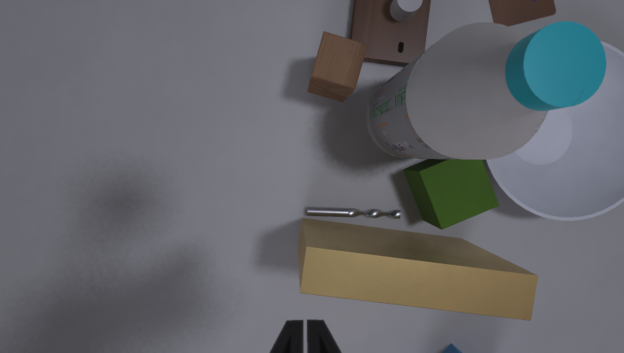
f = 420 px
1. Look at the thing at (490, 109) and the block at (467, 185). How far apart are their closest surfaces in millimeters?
5 mm.
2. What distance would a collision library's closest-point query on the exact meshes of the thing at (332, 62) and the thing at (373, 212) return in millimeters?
88 mm.
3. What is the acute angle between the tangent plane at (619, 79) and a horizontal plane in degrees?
50°.
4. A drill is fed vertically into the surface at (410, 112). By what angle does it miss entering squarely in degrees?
90°.
